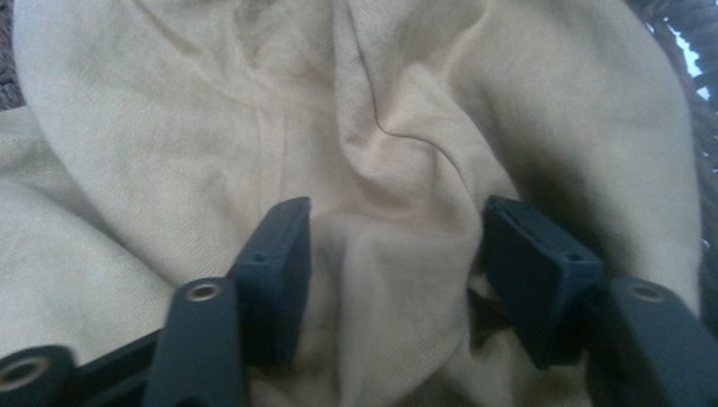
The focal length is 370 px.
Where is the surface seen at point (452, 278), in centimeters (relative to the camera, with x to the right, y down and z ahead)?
(2.0, 1.6, 7.7)

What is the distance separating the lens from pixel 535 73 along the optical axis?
81 mm

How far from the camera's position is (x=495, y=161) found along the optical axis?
0.284 ft

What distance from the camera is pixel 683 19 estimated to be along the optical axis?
8.5 centimetres

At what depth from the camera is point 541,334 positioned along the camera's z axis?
6.9cm

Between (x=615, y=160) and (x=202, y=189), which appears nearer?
(x=615, y=160)

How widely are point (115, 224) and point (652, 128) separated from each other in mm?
129

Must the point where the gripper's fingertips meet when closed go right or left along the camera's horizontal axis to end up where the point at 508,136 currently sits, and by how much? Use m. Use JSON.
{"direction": "right", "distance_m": 0.025}

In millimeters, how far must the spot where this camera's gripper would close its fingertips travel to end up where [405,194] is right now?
27

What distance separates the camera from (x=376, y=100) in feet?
0.290

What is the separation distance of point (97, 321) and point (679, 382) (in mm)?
109

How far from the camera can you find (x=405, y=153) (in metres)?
0.088

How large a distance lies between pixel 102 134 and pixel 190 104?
0.076 feet

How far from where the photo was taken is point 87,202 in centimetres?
10.0

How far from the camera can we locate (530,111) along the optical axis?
0.087 meters

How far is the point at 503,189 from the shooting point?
87 millimetres

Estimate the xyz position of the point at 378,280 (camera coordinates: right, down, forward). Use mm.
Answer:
(4, 16, 78)

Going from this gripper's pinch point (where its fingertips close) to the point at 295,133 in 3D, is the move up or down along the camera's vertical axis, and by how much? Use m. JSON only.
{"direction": "up", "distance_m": 0.028}

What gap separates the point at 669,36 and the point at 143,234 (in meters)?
0.138

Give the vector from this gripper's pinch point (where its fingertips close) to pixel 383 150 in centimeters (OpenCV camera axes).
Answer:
(-0.4, -2.0, -2.4)

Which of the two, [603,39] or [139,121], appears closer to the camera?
[603,39]

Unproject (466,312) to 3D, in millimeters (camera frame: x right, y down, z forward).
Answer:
(23, 24, 80)

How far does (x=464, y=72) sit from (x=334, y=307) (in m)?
0.067

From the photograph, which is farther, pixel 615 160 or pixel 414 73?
pixel 414 73

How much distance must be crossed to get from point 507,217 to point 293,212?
4.8 centimetres
